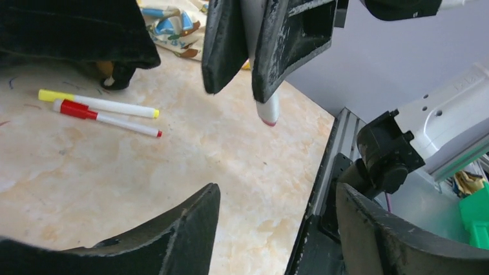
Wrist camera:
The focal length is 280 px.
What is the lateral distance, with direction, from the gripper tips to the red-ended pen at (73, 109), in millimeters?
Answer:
220 mm left.
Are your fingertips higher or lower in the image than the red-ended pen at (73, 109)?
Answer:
In the image, the fingertips appear lower than the red-ended pen at (73, 109).
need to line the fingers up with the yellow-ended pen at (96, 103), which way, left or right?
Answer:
Confirmed: left.
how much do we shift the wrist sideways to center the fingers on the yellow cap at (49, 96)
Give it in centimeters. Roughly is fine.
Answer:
Probably 24 cm left.
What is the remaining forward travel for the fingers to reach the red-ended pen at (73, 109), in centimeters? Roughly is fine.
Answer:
Approximately 15 cm.
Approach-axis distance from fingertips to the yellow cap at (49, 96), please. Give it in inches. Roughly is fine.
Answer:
Close to 6 in.
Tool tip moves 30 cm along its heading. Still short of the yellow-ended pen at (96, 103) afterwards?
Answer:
No
